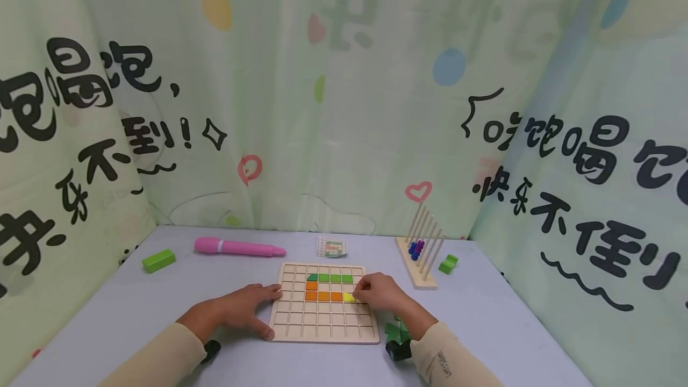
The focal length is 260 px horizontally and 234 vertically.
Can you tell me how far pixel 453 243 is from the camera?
0.868 meters

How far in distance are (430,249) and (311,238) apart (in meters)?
0.343

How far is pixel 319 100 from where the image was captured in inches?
24.73

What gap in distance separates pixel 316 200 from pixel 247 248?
0.802 feet

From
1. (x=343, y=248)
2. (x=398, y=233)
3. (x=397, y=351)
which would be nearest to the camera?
(x=397, y=351)

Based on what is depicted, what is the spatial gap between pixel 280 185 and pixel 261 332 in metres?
0.397

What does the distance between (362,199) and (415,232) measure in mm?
187

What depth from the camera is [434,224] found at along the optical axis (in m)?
0.661

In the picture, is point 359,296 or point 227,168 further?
point 227,168

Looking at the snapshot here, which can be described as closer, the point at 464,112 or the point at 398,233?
the point at 464,112

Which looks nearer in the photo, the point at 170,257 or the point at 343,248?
the point at 170,257

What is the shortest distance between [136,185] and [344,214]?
1.820ft

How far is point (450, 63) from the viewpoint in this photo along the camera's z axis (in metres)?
0.620

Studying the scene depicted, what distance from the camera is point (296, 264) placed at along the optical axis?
27.25 inches

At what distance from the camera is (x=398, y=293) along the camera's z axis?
20.23 inches

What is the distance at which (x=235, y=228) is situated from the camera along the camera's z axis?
0.796 m

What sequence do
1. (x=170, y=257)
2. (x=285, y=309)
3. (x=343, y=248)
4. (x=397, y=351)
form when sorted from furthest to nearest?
(x=343, y=248)
(x=170, y=257)
(x=285, y=309)
(x=397, y=351)

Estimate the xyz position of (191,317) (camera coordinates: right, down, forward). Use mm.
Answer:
(-230, 221, 422)

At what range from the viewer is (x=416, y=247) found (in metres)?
0.730

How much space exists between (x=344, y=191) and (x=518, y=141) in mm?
520

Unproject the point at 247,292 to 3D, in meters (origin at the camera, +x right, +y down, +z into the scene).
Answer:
(-0.171, 0.216, 0.514)

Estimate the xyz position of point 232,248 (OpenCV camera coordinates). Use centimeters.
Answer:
(-27.2, 16.3, 69.5)

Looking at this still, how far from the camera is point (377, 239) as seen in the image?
83.4cm
